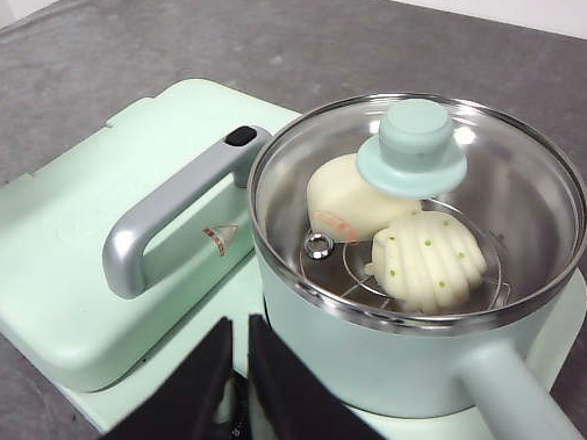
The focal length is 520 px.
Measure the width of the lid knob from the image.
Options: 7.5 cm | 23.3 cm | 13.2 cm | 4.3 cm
4.3 cm
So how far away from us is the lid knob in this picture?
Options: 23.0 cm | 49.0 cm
23.0 cm
